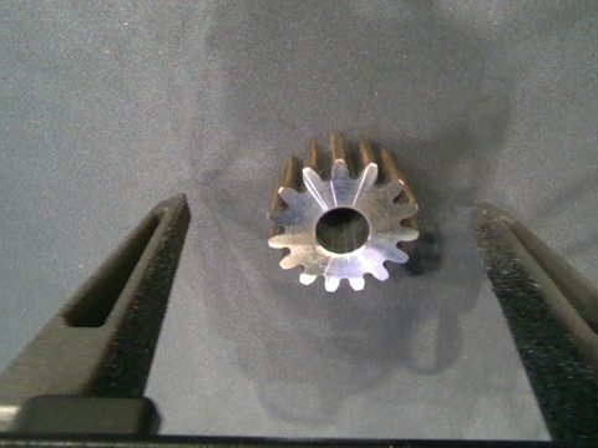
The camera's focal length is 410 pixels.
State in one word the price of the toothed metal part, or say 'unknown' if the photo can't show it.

Unknown

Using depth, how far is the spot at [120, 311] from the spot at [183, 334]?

9.9 centimeters

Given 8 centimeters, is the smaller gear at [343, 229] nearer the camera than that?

No

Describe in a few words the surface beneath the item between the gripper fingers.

A plain, dark grey surface

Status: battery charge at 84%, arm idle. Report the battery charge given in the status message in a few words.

84% battery charge

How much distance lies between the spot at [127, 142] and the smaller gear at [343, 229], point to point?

7.6 centimeters

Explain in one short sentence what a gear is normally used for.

It transmits rotation and torque between parts of a machine.

